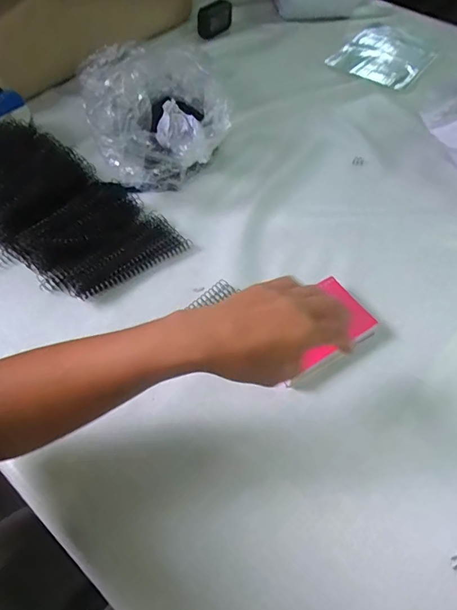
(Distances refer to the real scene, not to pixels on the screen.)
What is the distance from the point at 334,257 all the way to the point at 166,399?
0.966 ft

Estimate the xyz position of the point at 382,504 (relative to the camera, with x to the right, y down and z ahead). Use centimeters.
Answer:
(14.4, 18.6, 39.2)

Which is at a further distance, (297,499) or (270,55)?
(270,55)

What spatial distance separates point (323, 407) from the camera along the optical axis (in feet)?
1.45

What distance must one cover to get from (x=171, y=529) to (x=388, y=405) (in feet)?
0.82

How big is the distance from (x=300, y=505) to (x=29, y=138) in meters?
0.57

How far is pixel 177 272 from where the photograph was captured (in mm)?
535

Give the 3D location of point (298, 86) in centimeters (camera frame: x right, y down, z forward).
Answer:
(14.1, -44.0, 84.8)

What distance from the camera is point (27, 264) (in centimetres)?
52.4

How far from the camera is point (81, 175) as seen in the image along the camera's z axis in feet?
1.84

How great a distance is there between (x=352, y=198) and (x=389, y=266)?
13.3cm

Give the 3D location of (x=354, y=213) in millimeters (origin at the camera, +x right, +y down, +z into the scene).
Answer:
(187, -136, 624)

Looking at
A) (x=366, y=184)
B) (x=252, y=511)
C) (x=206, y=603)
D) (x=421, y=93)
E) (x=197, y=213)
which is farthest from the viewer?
(x=421, y=93)

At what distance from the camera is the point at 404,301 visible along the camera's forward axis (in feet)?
1.76

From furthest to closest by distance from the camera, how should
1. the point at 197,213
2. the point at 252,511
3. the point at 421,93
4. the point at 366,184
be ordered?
the point at 421,93
the point at 366,184
the point at 197,213
the point at 252,511

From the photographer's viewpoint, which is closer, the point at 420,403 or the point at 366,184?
the point at 420,403

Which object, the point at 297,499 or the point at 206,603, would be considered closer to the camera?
the point at 206,603

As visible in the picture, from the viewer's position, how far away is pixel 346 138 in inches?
28.43

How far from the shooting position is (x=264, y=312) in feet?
1.03

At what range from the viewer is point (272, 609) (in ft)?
1.16

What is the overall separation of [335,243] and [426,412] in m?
0.25

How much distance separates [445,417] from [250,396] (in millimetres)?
206

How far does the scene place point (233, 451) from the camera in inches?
16.49
